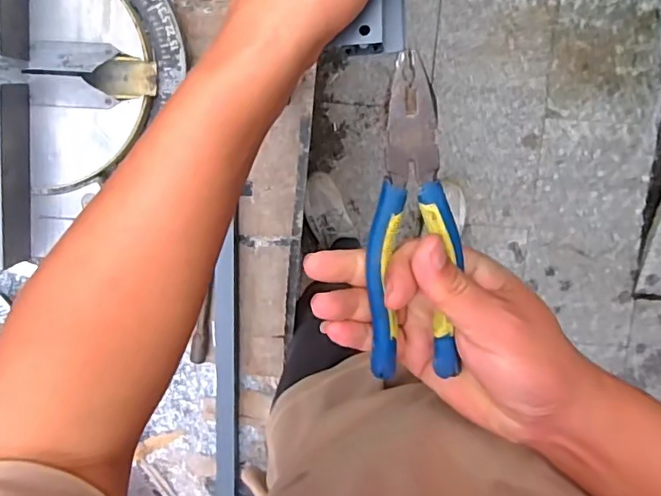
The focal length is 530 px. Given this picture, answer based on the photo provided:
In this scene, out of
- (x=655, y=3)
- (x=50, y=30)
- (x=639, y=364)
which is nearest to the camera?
(x=50, y=30)

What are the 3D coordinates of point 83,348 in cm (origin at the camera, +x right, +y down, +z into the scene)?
(-11.9, 4.7, 25.1)

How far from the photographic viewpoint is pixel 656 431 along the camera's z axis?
33.0 cm

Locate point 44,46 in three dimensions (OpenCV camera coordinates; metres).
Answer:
(-0.354, -0.248, 0.593)

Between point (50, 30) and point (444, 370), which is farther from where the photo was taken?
point (50, 30)

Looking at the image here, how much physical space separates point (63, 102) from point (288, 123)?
0.288m

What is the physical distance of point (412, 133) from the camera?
30.9 centimetres

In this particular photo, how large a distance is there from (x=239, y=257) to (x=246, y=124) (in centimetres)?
49.9

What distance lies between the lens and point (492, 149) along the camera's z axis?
4.665ft

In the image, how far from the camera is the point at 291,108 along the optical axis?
690 mm

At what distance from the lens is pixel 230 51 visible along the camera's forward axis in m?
0.248

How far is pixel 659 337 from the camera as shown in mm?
1553

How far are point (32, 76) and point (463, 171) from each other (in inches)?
42.86

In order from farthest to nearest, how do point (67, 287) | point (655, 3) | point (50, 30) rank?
point (655, 3), point (50, 30), point (67, 287)

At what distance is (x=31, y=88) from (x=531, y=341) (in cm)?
61.7

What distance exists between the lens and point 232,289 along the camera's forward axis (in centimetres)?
72.1

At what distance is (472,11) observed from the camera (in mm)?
1335

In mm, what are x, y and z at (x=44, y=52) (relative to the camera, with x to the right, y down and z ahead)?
(-355, -242, 595)

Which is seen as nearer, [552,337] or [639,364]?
[552,337]

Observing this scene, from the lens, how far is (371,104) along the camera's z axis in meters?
1.370

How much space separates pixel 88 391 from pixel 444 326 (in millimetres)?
197

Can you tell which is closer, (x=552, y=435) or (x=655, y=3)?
(x=552, y=435)

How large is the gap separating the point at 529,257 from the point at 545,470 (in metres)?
1.182
